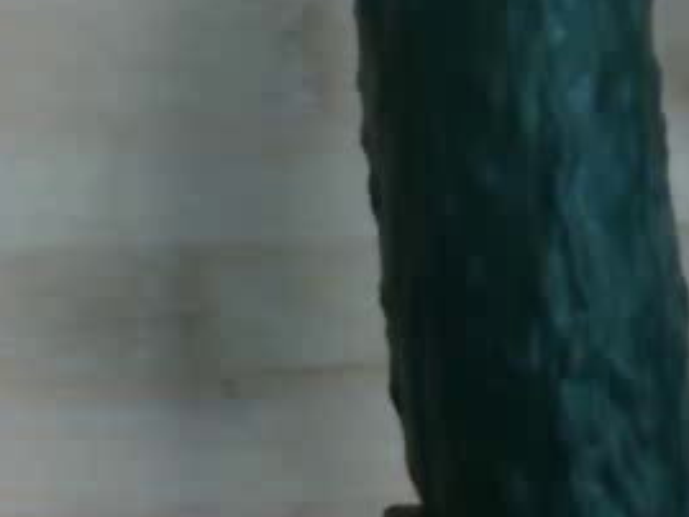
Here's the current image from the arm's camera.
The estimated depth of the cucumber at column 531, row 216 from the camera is 148 millimeters.
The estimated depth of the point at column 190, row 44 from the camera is 291 millimeters.
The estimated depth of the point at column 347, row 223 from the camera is 285 millimeters.
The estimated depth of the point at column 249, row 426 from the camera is 277 millimeters.
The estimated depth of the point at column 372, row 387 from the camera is 279 millimeters.
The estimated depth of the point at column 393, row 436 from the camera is 277 millimeters.
